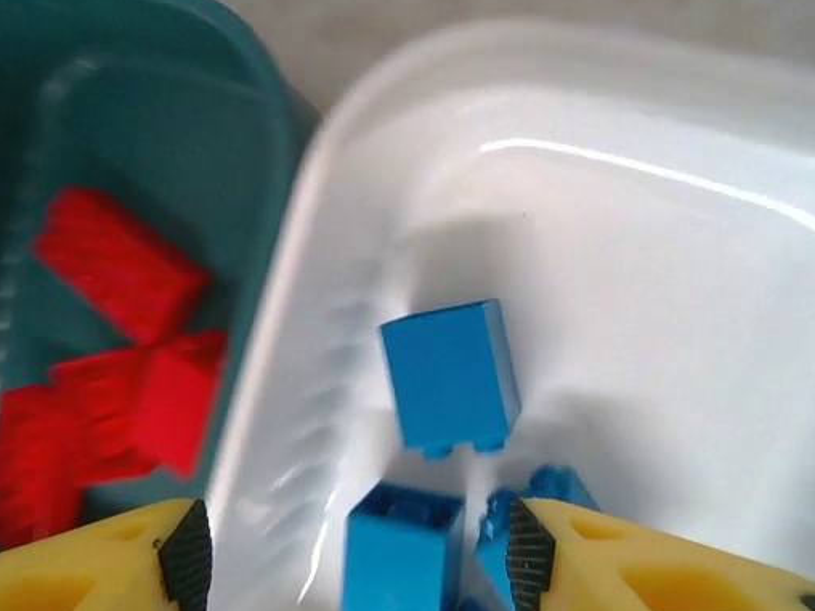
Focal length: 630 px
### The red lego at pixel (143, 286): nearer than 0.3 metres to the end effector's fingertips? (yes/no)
yes

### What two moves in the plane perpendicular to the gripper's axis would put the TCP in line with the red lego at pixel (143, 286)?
left 0.079 metres, then down 0.027 metres

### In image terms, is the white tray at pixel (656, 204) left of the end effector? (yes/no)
no

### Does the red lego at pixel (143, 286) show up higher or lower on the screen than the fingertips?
higher

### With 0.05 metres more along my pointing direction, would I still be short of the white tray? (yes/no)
yes

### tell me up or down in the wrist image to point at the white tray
up

